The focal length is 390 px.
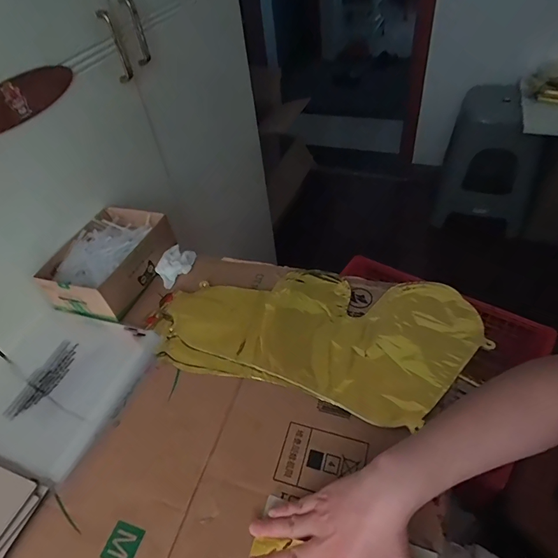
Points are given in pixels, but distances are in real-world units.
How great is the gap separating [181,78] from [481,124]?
4.769 feet

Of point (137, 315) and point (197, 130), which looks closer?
point (137, 315)

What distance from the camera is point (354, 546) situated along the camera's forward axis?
1.093 feet

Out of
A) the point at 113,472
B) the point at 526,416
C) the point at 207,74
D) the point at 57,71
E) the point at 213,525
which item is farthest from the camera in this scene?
the point at 207,74

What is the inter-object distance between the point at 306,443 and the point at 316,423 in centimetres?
2.5

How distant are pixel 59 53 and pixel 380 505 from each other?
83.4 centimetres

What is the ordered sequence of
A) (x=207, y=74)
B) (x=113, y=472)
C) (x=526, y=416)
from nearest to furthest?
1. (x=526, y=416)
2. (x=113, y=472)
3. (x=207, y=74)

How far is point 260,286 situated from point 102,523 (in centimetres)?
35.6

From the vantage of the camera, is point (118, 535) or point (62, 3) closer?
point (118, 535)

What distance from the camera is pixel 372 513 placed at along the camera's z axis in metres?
0.329

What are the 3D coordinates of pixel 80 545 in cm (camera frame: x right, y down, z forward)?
(-19.9, 26.7, 39.6)

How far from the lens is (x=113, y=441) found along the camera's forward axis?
1.538ft

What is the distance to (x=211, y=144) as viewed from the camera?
130.9cm

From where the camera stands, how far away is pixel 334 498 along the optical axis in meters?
0.359

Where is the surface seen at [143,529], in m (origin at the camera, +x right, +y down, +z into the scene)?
(-0.138, 0.253, 0.400)

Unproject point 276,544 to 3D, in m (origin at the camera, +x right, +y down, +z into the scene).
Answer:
(-0.002, 0.255, 0.379)

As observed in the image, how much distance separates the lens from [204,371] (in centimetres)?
52.2

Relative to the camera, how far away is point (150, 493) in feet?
1.384

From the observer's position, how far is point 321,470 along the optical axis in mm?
424

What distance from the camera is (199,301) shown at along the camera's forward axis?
0.595 m

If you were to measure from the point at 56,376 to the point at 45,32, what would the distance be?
573mm

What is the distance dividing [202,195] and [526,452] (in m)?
1.222
